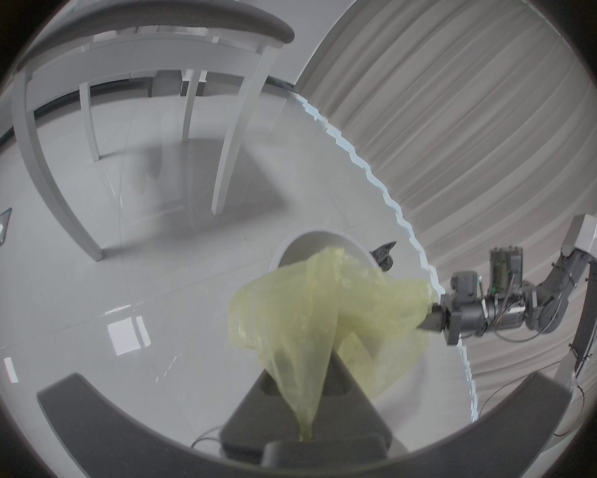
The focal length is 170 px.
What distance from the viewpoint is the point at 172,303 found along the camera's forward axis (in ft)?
0.963

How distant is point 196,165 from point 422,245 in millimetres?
1455

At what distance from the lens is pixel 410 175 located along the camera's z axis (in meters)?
1.046

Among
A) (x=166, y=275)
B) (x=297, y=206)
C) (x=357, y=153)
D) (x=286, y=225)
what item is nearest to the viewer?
(x=166, y=275)

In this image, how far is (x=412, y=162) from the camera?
3.349ft

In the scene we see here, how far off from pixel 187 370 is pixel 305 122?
1.566 metres

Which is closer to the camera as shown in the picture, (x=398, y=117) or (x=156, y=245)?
(x=156, y=245)

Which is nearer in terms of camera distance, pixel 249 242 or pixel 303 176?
pixel 249 242

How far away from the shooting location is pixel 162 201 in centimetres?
38.2

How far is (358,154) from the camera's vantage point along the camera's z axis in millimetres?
1274

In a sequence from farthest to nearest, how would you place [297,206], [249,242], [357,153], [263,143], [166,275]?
[357,153] > [263,143] > [297,206] > [249,242] > [166,275]

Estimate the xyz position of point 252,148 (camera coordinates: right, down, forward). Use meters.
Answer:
(-0.204, -0.402, 0.681)

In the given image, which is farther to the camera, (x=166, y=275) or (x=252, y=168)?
(x=252, y=168)

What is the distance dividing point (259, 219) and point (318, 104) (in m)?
1.604

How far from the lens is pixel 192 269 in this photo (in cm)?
35.1

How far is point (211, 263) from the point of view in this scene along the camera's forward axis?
1.250 ft

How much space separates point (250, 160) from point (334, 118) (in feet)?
3.846

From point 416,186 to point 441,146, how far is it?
1.133ft

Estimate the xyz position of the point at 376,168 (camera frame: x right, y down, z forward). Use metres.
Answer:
(0.626, -0.567, 1.207)

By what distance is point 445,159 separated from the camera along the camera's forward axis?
0.821 metres

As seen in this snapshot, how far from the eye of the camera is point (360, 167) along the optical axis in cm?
127.2

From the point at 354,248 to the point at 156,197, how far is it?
52.4cm

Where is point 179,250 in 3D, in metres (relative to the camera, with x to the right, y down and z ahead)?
(-0.288, 0.027, 0.354)
